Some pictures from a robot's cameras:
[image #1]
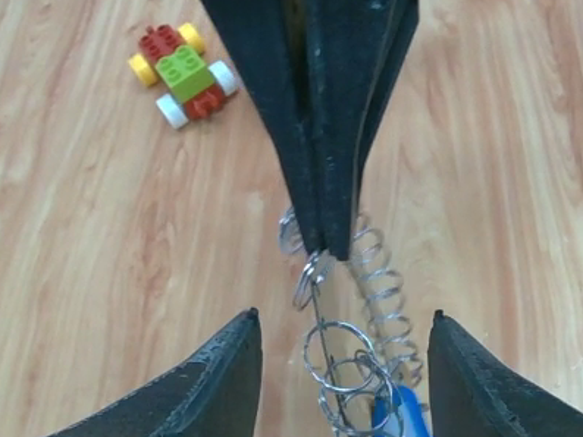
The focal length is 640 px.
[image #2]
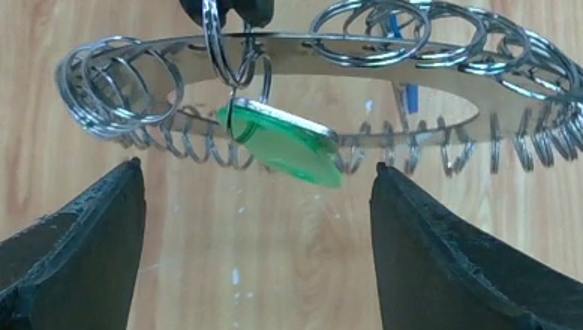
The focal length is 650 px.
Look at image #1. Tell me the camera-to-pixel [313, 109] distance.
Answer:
15.3 cm.
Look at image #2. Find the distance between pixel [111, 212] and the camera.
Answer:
11.3 cm.
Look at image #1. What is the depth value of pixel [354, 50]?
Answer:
13.9 cm.
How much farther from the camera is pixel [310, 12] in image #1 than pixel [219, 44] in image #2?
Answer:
2.1 cm.
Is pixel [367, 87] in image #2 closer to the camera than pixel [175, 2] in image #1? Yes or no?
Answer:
Yes.
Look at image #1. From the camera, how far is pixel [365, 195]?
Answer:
44.1 cm.
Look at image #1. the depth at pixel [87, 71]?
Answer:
60.7 cm.
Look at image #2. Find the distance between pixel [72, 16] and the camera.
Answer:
42.6 cm.
